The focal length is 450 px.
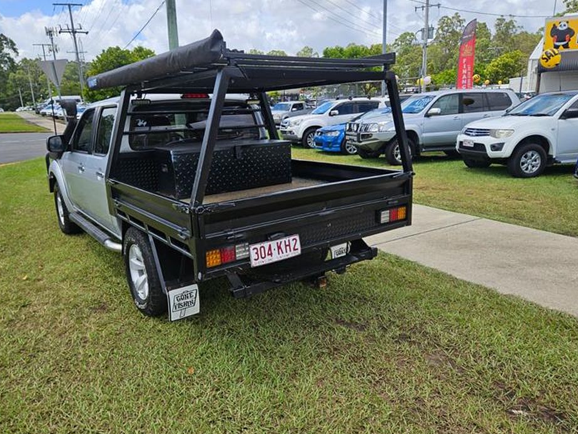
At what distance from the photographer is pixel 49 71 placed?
10639 mm

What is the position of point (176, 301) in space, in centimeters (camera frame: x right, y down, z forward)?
(-79, 59, 316)

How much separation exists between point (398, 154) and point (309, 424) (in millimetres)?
9753

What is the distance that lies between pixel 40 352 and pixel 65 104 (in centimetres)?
769

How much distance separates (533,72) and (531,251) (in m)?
27.9

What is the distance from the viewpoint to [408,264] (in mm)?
4693

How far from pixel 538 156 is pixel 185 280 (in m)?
8.54

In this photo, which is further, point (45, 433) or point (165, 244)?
point (165, 244)

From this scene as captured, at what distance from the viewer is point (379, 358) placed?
10.0 feet

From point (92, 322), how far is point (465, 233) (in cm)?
440

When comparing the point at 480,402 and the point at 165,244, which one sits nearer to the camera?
the point at 480,402

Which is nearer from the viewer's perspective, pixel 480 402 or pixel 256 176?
pixel 480 402

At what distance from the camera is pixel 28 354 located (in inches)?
127

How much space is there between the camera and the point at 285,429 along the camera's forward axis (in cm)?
244

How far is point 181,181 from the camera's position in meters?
3.52

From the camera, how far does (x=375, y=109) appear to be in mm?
15486

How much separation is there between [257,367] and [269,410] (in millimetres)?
415

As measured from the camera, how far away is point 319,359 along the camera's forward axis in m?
3.06

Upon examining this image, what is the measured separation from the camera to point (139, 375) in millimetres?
2928

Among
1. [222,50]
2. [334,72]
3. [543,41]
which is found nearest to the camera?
[222,50]

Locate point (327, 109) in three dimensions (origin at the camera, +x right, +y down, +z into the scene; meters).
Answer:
(1.41, -3.94, 16.50)

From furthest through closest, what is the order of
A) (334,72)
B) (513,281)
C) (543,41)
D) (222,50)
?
(543,41) → (513,281) → (334,72) → (222,50)

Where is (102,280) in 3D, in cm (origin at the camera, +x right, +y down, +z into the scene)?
(-185, 63, 448)
